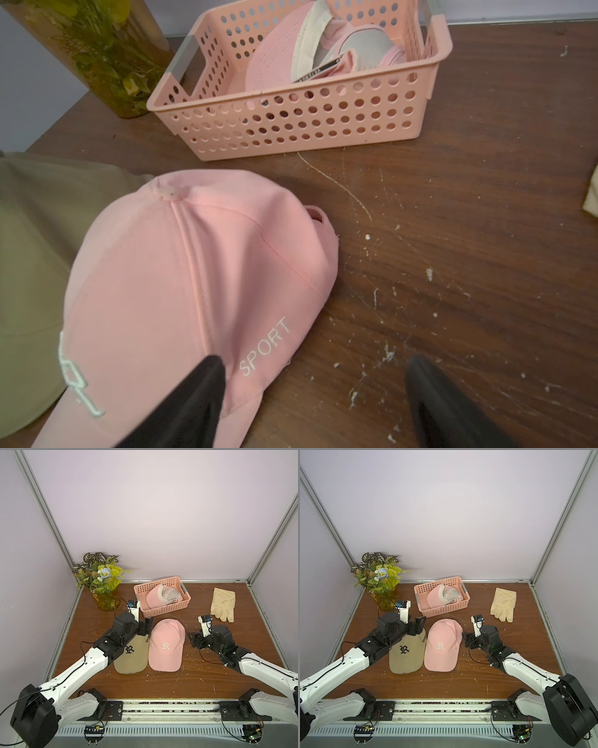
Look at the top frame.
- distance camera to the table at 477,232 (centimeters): 21.0
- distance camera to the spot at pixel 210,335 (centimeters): 14.5
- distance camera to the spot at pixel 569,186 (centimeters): 21.0
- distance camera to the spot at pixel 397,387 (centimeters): 17.2
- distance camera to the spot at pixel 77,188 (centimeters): 23.3
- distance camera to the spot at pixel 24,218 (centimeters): 20.9
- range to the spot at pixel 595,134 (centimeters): 22.7
